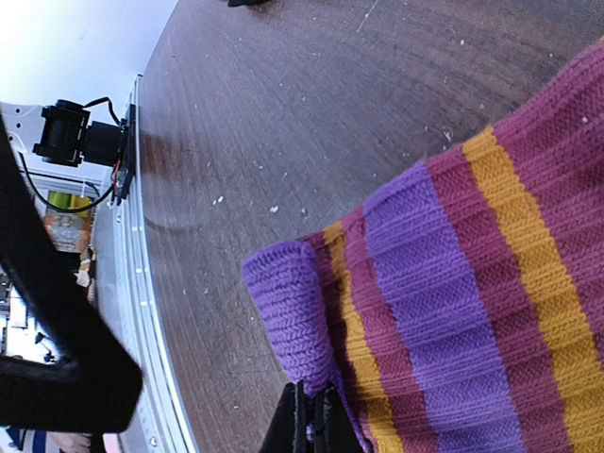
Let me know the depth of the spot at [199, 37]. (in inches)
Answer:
around 10.3 inches
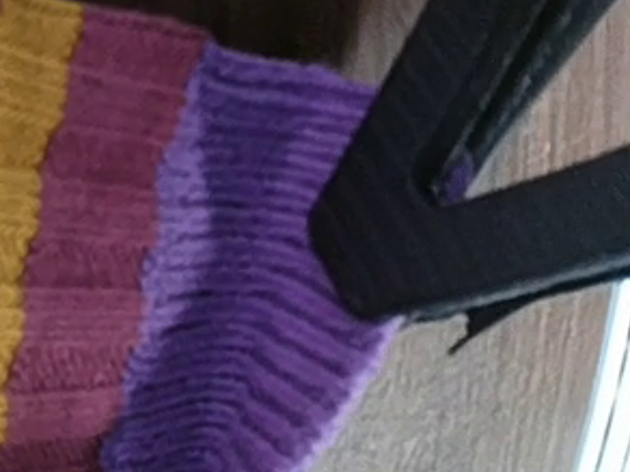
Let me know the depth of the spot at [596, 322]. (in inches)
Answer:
around 7.6 inches
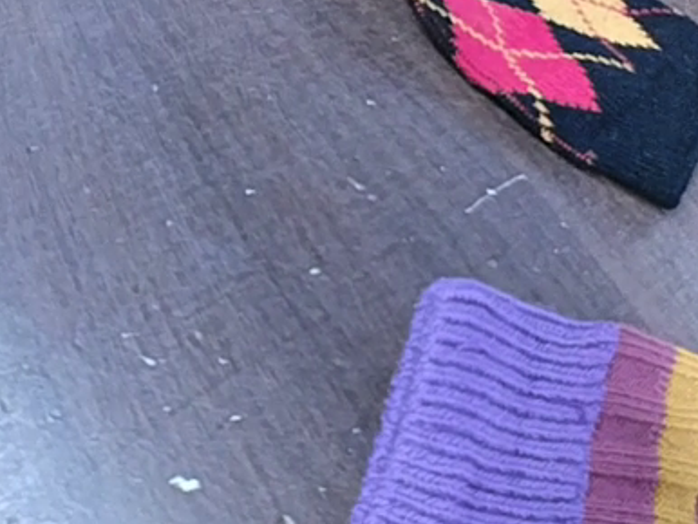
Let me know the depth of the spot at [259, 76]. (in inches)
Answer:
around 5.5 inches
